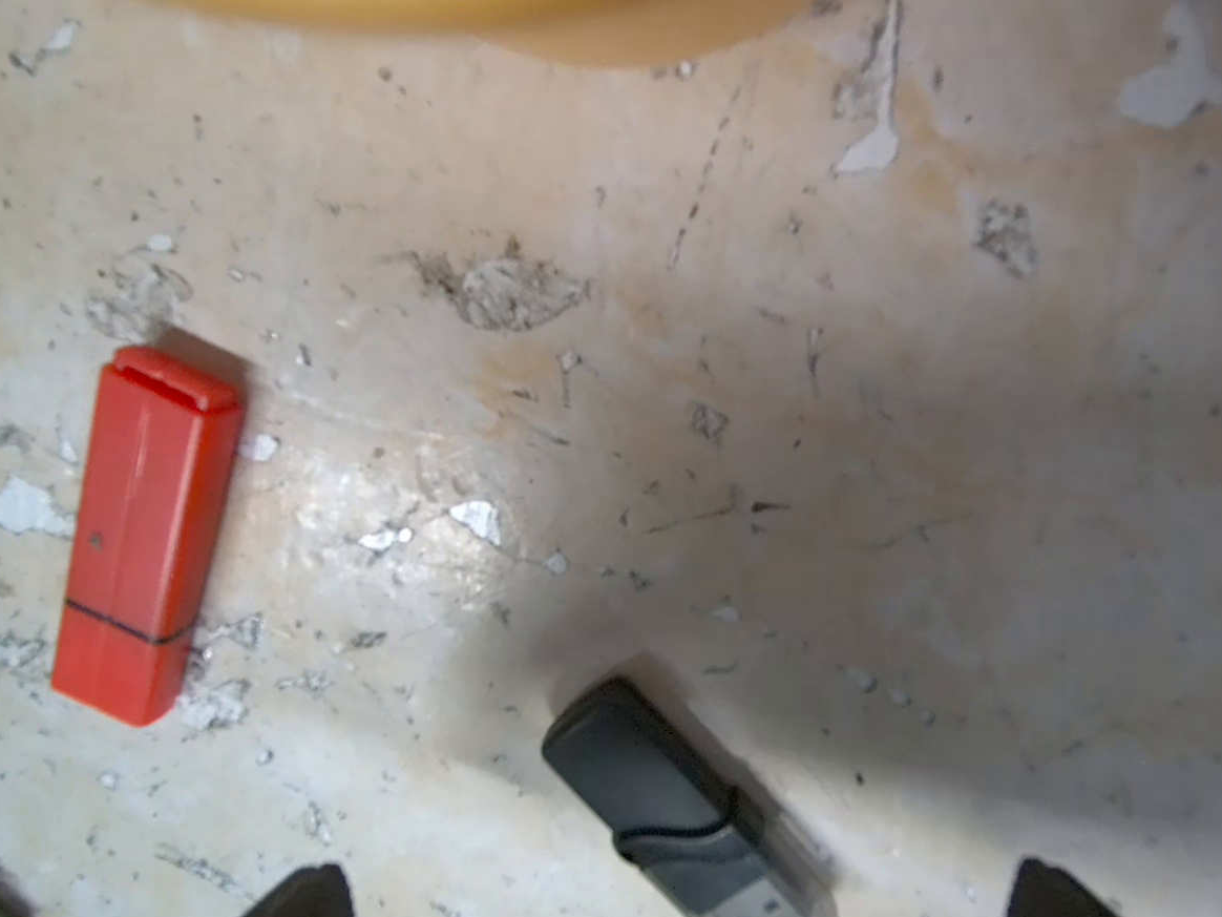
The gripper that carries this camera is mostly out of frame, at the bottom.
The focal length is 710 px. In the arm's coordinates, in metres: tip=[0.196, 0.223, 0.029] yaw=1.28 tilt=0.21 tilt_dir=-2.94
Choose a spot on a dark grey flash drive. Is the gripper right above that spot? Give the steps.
Dark grey flash drive: pixel (673, 817)
Where the gripper would land: (659, 835)
Offset right in the picture ≈ 0.002 m
Offset up in the picture ≈ 0.003 m
Picture right, in the arm's axes = (cos(yaw), sin(yaw)) = (cos(1.28), sin(1.28)) = (0.287, 0.958)
Picture up, in the arm's axes = (-sin(yaw), cos(yaw)) = (-0.958, 0.287)
Move = offset right × picture right + offset up × picture up = 0.002 × (0.287, 0.958) + 0.003 × (-0.958, 0.287) = (-0.002, 0.003) m
Goal = tip + move = (0.196, 0.223) + (-0.002, 0.003) = (0.194, 0.226) m
Distance to move = √((-0.002)² + 0.003²) = 0.004 m
Lined up (within 0.02 m)? 0.004 < 0.02, so yes
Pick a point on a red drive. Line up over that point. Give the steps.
Red drive: pixel (148, 535)
Where the gripper would land: (659, 835)
Offset right in the picture ≈ -0.075 m
Offset up in the picture ≈ 0.043 m
Picture right, in the arm's axes = (cos(yaw), sin(yaw)) = (cos(1.28), sin(1.28)) = (0.287, 0.958)
Picture up, in the arm's axes = (-sin(yaw), cos(yaw)) = (-0.958, 0.287)
Move = offset right × picture right + offset up × picture up = -0.075 × (0.287, 0.958) + 0.043 × (-0.958, 0.287) = (-0.063, -0.060) m
Goal = tip + move = (0.196, 0.223) + (-0.063, -0.060) = (0.133, 0.163) m
Distance to move = √((-0.063)² + (-0.060)²) = 0.087 m
Already lined up (within 0.02 m)? 0.087 ≥ 0.02, so no
